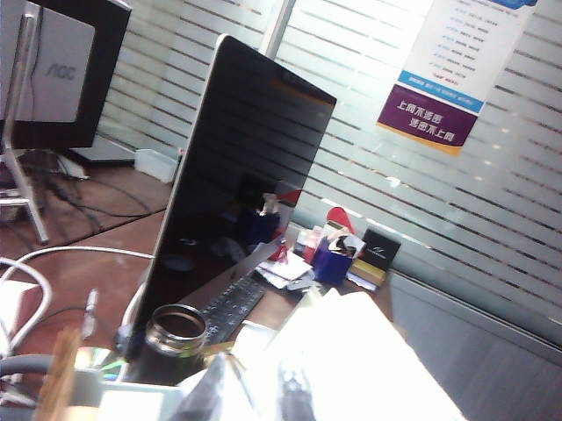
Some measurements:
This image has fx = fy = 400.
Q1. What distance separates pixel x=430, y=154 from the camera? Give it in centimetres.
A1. About 140.8 centimetres from the camera.

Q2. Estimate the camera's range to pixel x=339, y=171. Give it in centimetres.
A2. Close to 149.9 centimetres.

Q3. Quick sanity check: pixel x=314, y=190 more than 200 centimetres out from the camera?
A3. No.

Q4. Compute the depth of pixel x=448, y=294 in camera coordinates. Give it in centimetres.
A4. Maybe 146.7 centimetres.

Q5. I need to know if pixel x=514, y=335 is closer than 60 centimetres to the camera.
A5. No.

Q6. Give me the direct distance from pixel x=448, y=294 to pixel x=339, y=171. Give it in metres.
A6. Roughly 0.603 metres in a straight line.

